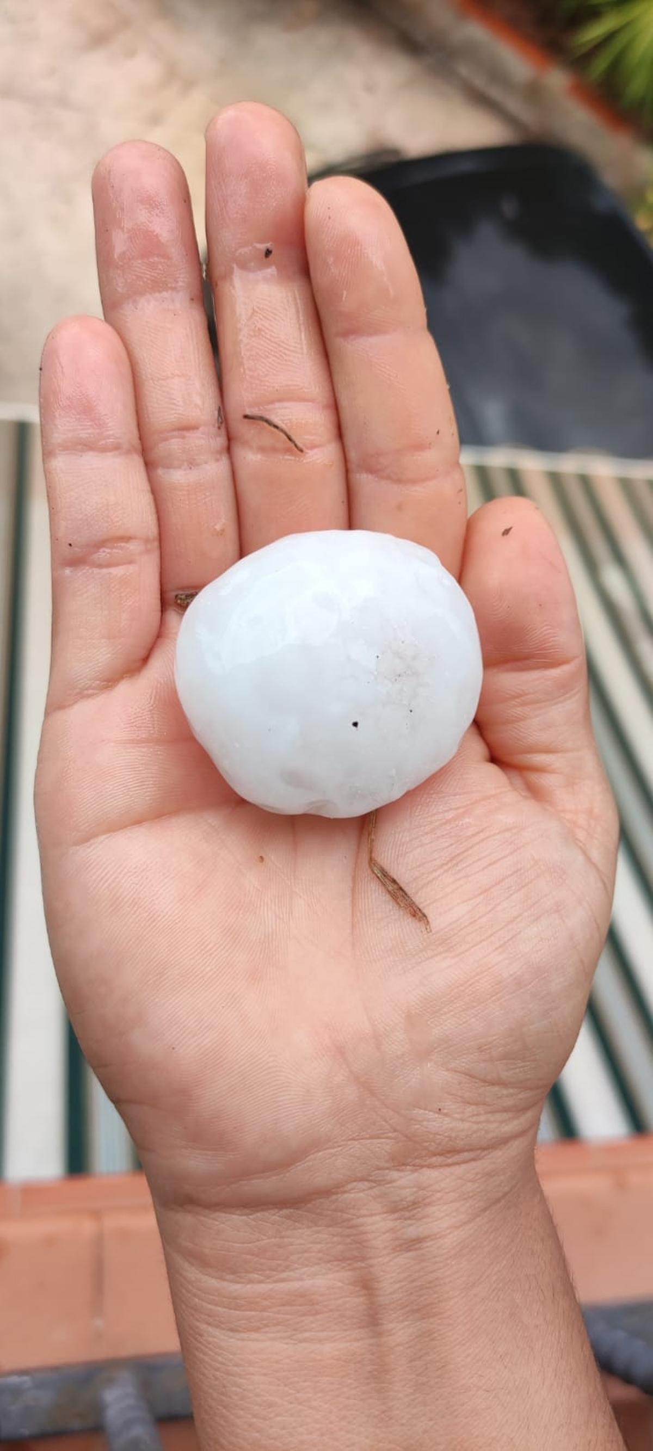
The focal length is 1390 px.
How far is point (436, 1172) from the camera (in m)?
0.231
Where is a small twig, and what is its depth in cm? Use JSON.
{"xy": [392, 881], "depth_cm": 23.9}
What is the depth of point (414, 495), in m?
0.263
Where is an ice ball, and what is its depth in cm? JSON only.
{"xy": [330, 672], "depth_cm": 23.5}
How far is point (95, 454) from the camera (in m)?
0.246
